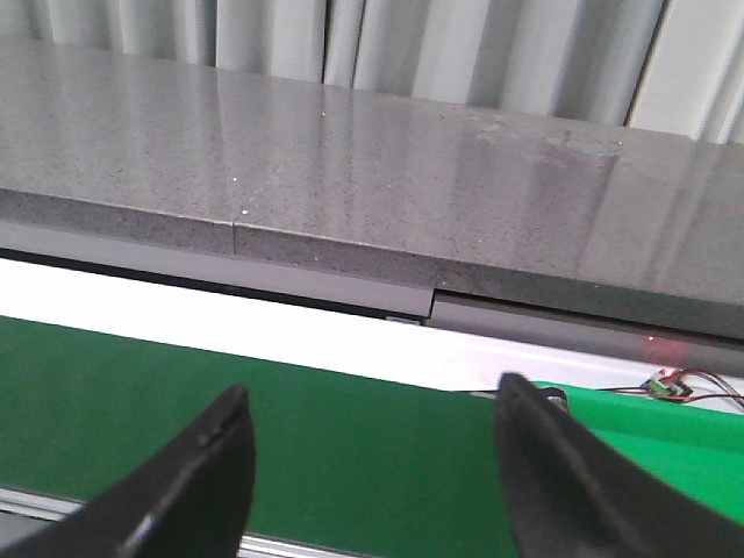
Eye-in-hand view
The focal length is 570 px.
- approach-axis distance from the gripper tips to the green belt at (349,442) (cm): 23.0
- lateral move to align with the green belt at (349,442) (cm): left by 1.6
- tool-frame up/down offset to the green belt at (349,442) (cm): down by 18.2
